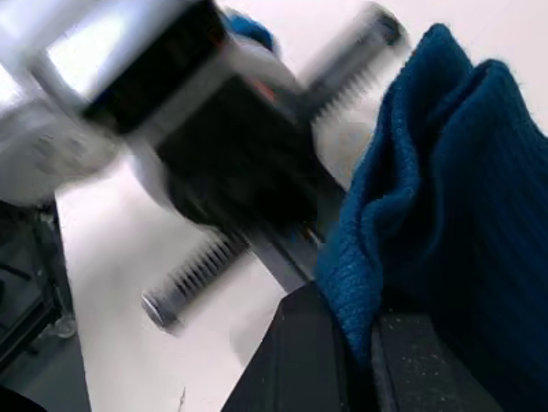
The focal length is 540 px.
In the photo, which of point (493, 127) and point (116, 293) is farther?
point (116, 293)

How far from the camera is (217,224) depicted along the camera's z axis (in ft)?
0.55

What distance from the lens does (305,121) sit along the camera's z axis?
155 millimetres

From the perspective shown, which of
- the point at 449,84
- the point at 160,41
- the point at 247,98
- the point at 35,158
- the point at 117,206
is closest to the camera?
the point at 449,84

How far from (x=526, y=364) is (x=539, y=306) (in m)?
0.01

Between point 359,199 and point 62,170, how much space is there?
198 millimetres

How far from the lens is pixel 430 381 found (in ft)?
0.21

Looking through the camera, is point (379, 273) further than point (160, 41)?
No

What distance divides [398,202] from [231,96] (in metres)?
0.08

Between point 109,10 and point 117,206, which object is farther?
point 117,206

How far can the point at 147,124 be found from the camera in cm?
13.9

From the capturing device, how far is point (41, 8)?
4.31 inches

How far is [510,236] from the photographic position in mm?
97

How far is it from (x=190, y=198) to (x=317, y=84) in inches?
1.98

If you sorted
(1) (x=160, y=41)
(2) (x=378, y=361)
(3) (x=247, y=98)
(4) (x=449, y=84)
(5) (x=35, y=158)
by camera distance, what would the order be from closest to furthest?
(2) (x=378, y=361), (4) (x=449, y=84), (1) (x=160, y=41), (3) (x=247, y=98), (5) (x=35, y=158)

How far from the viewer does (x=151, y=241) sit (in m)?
0.30

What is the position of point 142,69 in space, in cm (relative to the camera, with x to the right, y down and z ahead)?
(-2.8, -2.9, 11.6)

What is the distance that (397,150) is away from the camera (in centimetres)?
8.2

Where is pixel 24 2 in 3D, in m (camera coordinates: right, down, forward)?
(-0.050, -0.040, 0.111)

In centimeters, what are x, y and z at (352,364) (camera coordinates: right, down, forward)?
(1.1, 2.2, 7.2)

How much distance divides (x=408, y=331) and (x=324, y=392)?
1.7 centimetres

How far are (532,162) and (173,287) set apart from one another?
12.4 centimetres

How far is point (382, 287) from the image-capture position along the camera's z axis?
84mm
